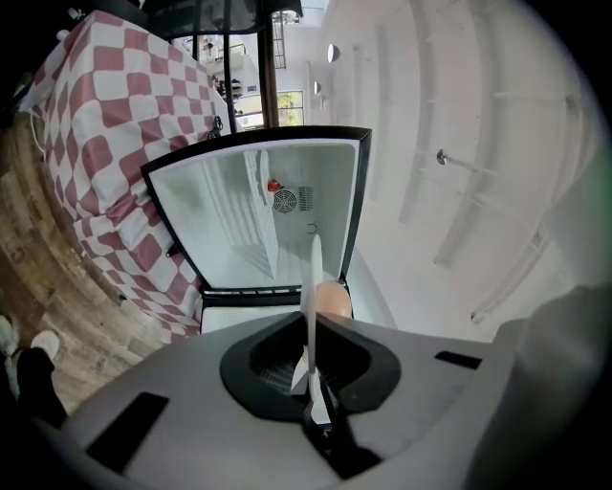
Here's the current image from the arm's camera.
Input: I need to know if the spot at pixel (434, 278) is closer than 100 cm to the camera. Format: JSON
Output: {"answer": false}
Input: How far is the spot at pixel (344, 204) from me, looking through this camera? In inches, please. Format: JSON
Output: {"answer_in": 11.7}
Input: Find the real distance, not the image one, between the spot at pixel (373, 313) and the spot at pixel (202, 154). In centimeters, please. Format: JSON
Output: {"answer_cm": 208.0}
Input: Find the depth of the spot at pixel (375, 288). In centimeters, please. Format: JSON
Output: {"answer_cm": 192.5}
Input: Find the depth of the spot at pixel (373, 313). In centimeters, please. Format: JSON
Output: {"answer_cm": 165.5}
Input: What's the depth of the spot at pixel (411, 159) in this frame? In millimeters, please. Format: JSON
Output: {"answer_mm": 2028}
